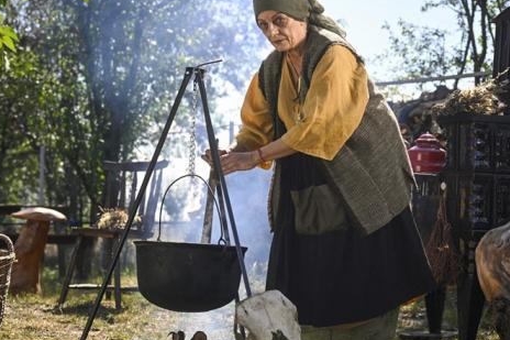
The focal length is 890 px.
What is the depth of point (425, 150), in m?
5.58
